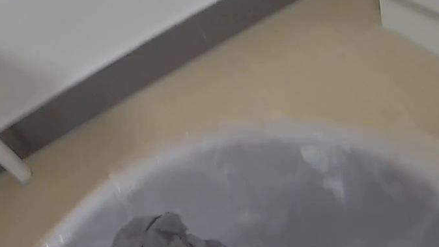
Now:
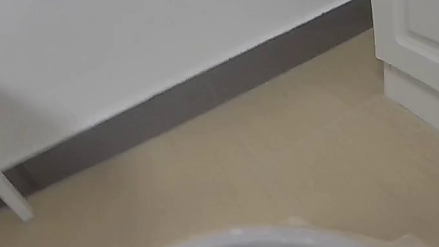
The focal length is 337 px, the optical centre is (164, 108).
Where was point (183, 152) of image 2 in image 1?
[178, 98]
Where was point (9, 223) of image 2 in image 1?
[8, 186]
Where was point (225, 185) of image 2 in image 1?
[221, 126]
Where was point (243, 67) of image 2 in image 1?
[234, 8]
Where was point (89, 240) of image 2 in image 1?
[87, 193]
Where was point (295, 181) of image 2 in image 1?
[294, 116]
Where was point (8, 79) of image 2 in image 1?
out of view
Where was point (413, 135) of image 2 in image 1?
[415, 63]
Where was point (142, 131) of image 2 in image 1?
[135, 81]
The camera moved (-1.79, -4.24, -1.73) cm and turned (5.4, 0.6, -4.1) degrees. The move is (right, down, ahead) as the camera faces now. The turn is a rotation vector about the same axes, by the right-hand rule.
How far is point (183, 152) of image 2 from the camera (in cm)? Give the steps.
In image 1: (178, 98)
Lens distortion: small
With the camera's turn undone = (178, 98) rotated by (-5.4, -0.6, 4.1) degrees = (174, 131)
Disparity in y = 131 - 152 = -21 px
Pixels from centre = 131 - 108 = 23 px
Depth = (focal length * move down - pixels from centre * move ahead) / disparity = (337 * (-4.24) - 23 * (-1.73)) / (-21) = (-1428.88 - (-39.79)) / (-21) = -1389.09 / (-21) = 66.1 cm
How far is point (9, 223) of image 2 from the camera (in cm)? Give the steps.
In image 1: (8, 186)
Lens distortion: too large to triangulate
Depth by eye ≈ 67.0 cm
